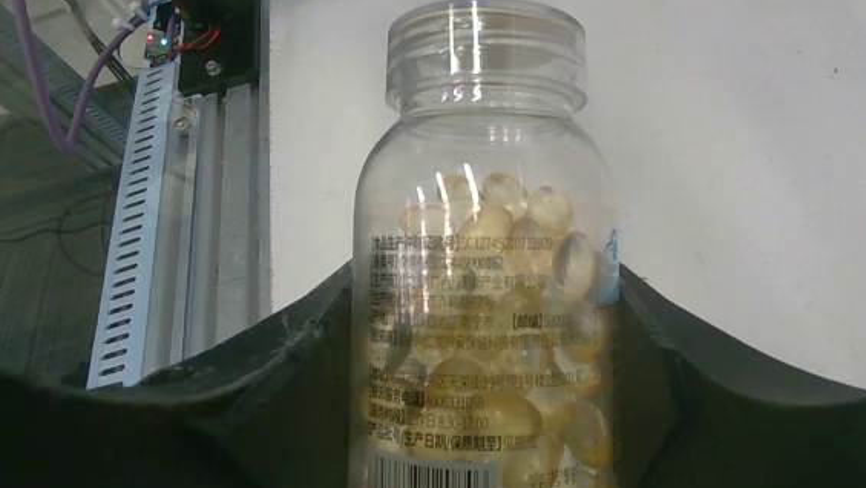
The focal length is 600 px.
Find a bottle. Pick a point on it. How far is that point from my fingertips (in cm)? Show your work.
Where the fingertips would meet: pixel (487, 265), depth ≈ 14.9 cm
Bottle: pixel (488, 283), depth ≈ 9.2 cm
Ahead = object depth − fingertip depth = 9.2 − 14.9 = -5.7 cm
Right of the fingertips ≈ 0.1 cm
Down from the fingertips ≈ -0.4 cm
Distance = √(ahead² + right² + down²) = √((-5.7)² + 0.1² + (-0.4)²) = 5.7 cm
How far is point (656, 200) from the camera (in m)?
0.380
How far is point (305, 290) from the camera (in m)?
0.386
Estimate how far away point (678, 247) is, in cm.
36.1
